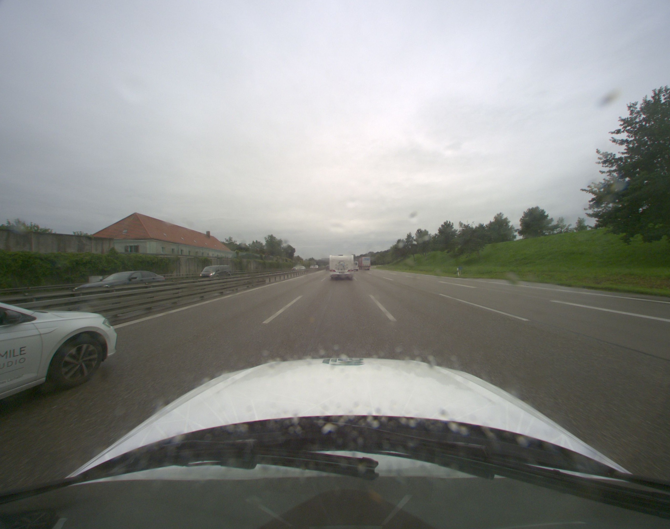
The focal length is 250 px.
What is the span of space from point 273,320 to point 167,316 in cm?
342

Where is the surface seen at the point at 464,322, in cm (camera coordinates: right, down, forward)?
(319, 150, 642)

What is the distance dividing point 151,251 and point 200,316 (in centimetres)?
4351

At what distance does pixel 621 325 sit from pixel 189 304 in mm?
13230

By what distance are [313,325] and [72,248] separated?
38.0 metres

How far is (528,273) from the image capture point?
23.2m

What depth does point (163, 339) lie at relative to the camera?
204 inches

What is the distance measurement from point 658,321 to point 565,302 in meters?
3.13

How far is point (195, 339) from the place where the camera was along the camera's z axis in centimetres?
518

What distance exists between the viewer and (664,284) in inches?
523

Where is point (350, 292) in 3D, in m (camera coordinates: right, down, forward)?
(0.60, 1.60, 13.85)

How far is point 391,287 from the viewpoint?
1614 centimetres

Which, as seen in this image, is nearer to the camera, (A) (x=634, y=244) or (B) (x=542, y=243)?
(A) (x=634, y=244)

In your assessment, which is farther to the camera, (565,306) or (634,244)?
(634,244)

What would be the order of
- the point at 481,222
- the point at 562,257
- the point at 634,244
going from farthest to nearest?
the point at 481,222 > the point at 562,257 > the point at 634,244

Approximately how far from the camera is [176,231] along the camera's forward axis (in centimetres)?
5555

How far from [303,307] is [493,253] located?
4954 centimetres

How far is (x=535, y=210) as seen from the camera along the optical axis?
184ft

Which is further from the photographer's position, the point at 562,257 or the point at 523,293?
the point at 562,257

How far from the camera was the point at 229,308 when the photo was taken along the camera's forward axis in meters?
8.95

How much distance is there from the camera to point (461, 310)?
8.11 meters

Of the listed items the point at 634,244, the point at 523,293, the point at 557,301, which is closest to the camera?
the point at 557,301

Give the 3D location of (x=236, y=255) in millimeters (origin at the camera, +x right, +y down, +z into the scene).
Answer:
(-27456, -2112, 66909)
